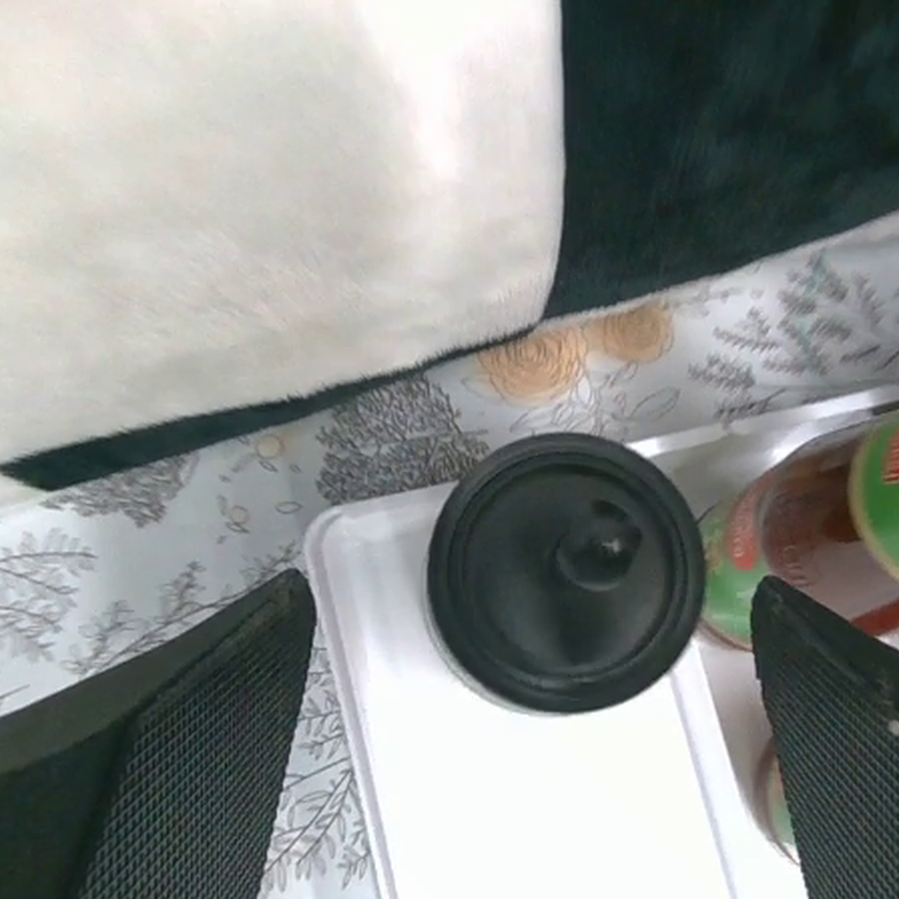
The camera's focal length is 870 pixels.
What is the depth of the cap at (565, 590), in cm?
18.2
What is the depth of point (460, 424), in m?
0.301
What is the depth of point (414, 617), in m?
0.283
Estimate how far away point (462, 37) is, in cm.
13.8
